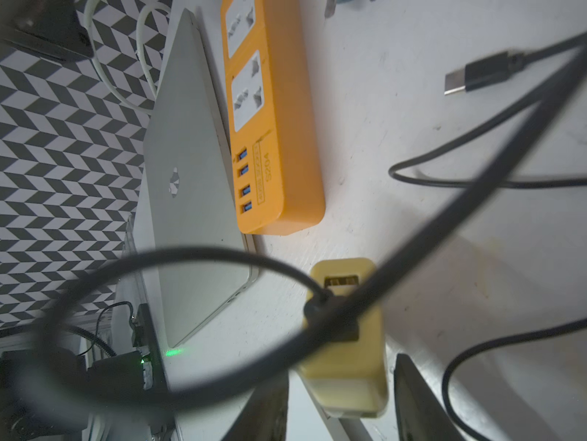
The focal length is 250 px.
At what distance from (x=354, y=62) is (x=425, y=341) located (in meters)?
0.131

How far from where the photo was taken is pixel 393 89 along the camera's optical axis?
11.3 centimetres

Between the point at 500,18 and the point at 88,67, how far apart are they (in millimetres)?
532

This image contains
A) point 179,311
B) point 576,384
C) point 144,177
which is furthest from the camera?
point 144,177

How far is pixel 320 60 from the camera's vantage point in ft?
0.485

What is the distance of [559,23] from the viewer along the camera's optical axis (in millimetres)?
71

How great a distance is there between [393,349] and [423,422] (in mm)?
54

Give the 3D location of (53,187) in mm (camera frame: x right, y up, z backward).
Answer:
(-432, 54, -506)

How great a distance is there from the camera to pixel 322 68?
0.146 metres

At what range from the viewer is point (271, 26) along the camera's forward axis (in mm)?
143

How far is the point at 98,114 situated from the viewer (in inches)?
18.29

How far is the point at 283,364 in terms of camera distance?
85 millimetres

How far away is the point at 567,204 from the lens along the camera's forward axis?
0.218 ft

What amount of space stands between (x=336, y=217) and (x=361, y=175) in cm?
2.5

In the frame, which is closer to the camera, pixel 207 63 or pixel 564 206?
pixel 564 206

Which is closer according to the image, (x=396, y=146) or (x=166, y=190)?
(x=396, y=146)

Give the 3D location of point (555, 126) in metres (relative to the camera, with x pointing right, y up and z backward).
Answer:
(0.082, 0.028, -0.068)

